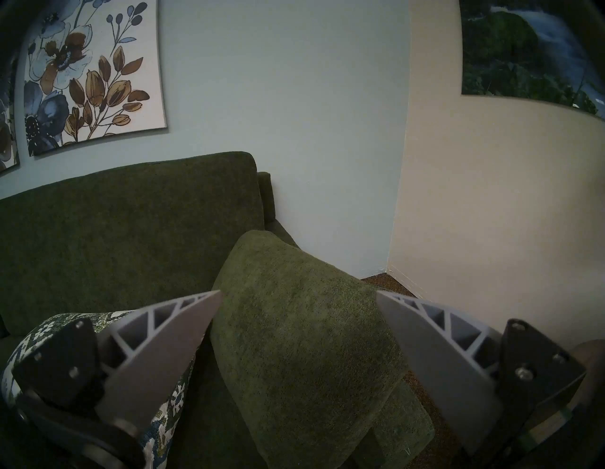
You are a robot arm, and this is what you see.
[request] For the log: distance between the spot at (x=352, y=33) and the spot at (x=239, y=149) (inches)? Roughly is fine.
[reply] Around 30 in.
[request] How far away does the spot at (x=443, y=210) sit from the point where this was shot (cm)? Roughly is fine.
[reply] Around 112 cm.
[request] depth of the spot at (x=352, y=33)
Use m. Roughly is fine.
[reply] Around 0.93 m.
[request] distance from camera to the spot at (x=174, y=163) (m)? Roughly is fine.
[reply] Around 0.65 m.
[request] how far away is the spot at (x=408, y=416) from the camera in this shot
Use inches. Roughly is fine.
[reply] Around 11 in.
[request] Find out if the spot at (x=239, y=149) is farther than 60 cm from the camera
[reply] Yes.
